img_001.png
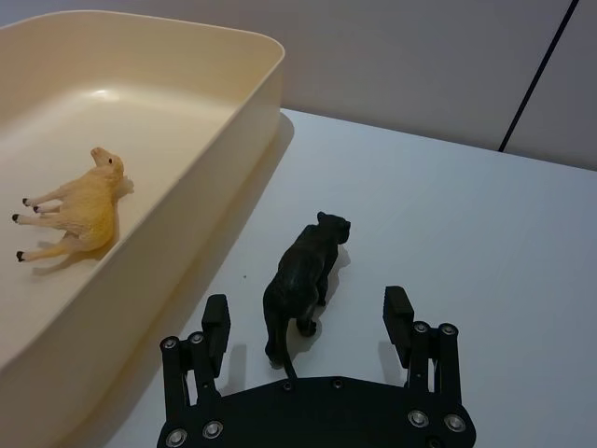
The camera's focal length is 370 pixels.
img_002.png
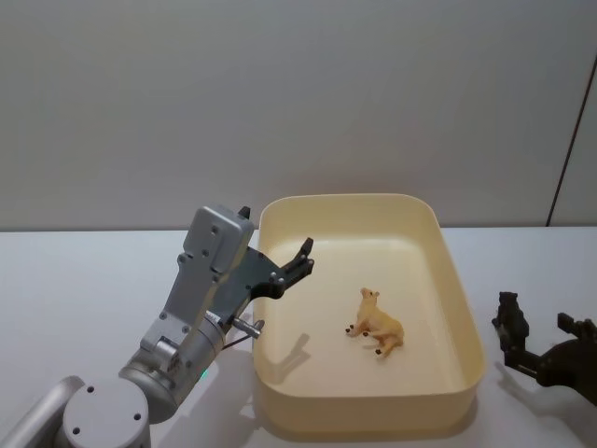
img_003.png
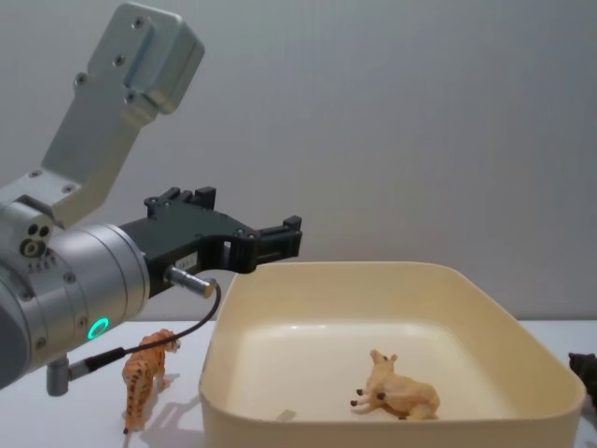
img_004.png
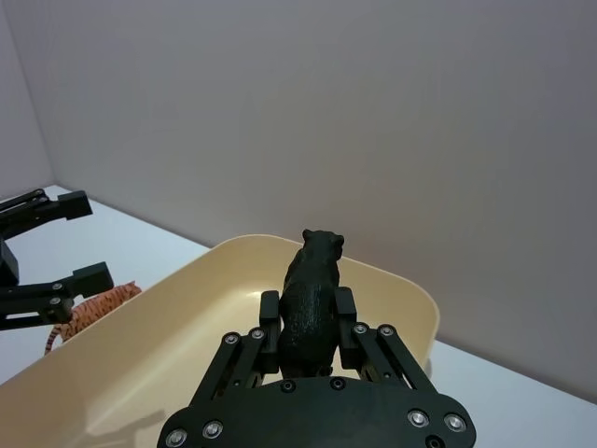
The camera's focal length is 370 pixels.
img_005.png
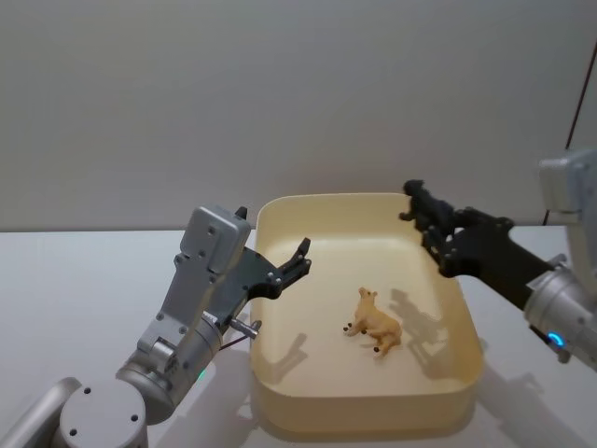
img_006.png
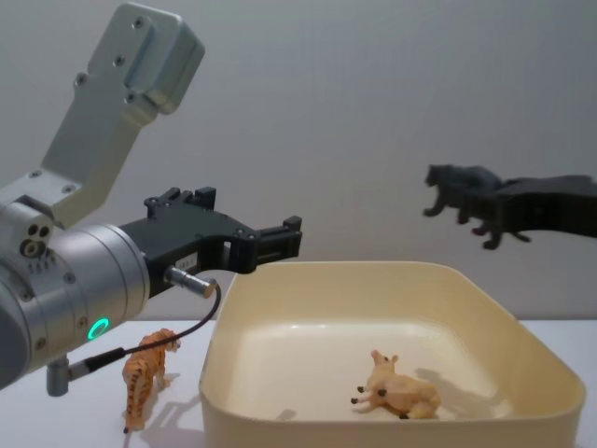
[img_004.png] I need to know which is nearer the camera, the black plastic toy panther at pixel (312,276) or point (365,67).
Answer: the black plastic toy panther at pixel (312,276)
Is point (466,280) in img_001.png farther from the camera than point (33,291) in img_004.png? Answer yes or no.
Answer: yes
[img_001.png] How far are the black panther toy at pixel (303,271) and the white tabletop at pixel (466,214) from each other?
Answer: around 17.2 cm
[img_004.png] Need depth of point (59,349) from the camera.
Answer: around 28.0 cm
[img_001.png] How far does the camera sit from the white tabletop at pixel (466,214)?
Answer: around 28.6 cm
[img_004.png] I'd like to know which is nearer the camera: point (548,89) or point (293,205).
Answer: point (548,89)
